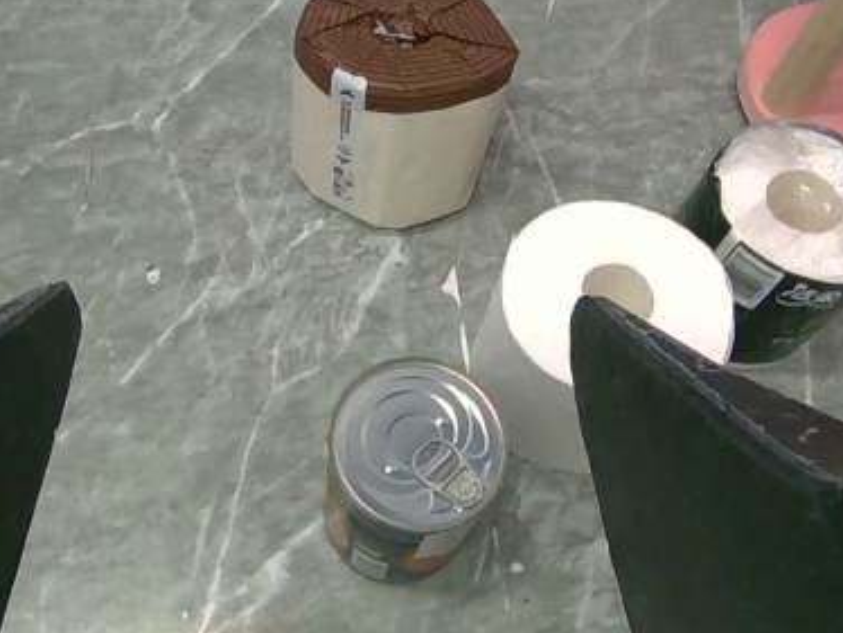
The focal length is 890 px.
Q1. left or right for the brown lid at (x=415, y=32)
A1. right

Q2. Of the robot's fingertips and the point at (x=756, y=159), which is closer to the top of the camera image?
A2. the point at (x=756, y=159)

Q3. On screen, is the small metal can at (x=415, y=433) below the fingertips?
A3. yes

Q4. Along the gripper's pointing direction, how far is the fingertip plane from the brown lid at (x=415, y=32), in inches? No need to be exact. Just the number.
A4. 12

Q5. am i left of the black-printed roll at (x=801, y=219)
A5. yes

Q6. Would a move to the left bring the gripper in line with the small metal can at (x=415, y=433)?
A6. no

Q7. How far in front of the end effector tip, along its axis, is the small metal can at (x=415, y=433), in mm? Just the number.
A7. 81

